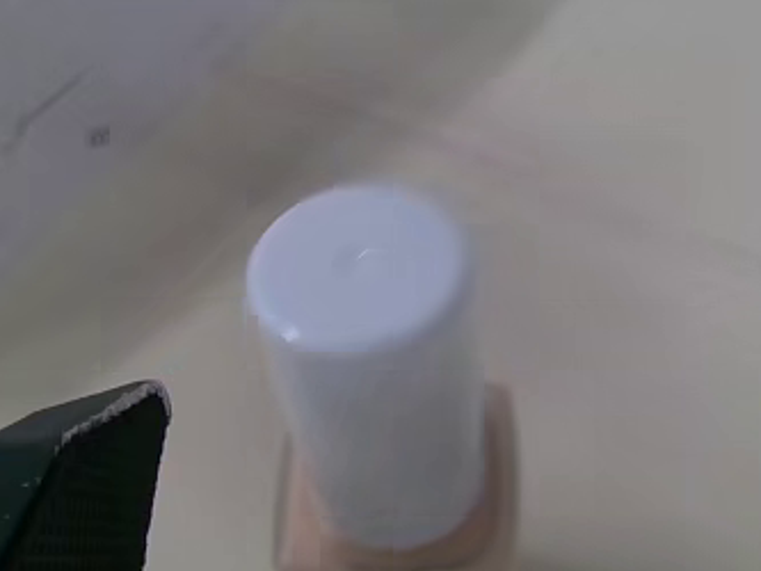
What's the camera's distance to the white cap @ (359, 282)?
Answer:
roughly 9.1 cm
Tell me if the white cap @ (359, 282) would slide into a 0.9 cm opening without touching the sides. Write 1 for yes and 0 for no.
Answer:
0
